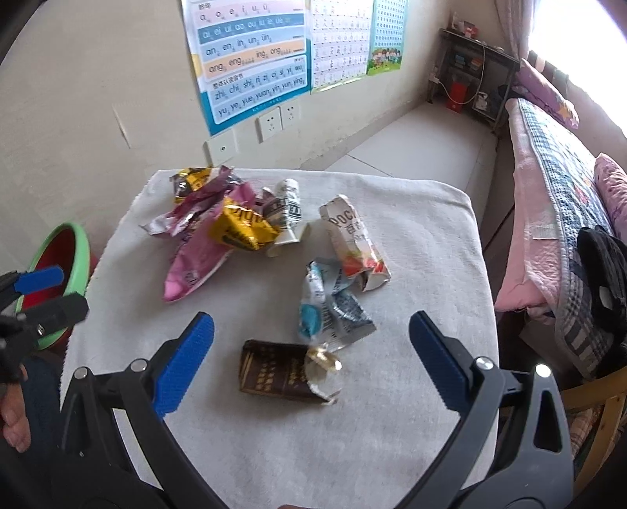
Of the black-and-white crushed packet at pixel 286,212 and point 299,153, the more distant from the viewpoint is point 299,153.
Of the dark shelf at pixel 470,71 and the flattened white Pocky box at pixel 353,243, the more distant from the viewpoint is the dark shelf.
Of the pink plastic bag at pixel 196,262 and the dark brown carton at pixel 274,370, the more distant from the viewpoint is the pink plastic bag.
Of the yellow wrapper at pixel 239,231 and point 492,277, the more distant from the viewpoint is point 492,277.
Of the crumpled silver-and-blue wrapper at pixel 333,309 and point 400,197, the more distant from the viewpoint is point 400,197.
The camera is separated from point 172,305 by 9.0 in.
